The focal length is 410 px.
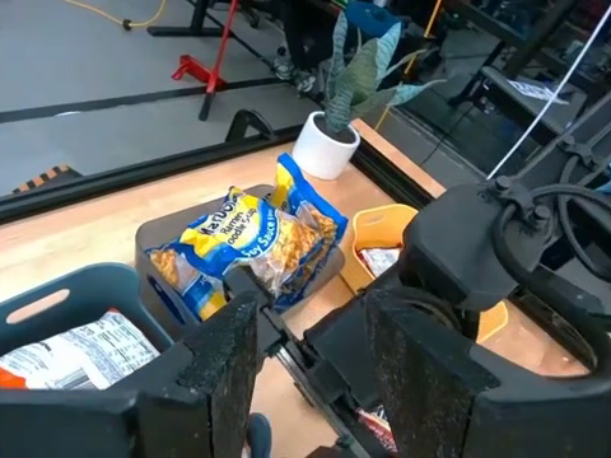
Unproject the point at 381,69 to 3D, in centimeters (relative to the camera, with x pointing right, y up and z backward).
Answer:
(10.8, 22.9, -60.2)

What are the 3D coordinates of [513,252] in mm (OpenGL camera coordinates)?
(111, -13, -230)

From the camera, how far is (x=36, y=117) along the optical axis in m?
1.79

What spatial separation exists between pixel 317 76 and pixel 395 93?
2669 mm

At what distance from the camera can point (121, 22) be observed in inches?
108.47

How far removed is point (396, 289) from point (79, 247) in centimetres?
33.5

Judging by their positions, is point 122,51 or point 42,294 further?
point 122,51

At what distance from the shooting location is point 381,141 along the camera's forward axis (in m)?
0.91

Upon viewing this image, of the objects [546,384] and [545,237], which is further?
[545,237]

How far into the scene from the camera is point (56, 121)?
183.0 centimetres

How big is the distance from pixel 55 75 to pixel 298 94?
5.465 feet

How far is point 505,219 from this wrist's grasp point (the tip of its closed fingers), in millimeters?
169

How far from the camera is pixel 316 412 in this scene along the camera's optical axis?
0.41 metres

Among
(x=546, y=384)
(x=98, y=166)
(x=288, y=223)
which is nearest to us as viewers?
(x=546, y=384)

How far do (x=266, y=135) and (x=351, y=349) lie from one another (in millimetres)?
504

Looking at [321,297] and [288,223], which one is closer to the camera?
[288,223]

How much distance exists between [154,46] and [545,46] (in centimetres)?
240.1

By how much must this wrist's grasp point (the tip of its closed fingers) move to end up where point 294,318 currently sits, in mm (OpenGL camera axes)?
(-14, -85, -374)

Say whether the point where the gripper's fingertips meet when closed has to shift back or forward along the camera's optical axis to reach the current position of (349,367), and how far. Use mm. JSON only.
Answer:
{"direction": "forward", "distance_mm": 147}

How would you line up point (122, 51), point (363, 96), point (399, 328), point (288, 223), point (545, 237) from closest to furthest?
1. point (399, 328)
2. point (545, 237)
3. point (288, 223)
4. point (363, 96)
5. point (122, 51)

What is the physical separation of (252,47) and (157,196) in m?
3.16

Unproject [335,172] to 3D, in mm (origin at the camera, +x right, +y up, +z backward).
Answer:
(50, 97, -718)

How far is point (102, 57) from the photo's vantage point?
235.8 cm

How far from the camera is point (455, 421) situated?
0.07 m

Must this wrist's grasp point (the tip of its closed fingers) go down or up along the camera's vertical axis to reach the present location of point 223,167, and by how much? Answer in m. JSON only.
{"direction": "up", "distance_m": 0.114}

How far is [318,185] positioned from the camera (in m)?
0.70

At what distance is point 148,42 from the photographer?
2.73 m
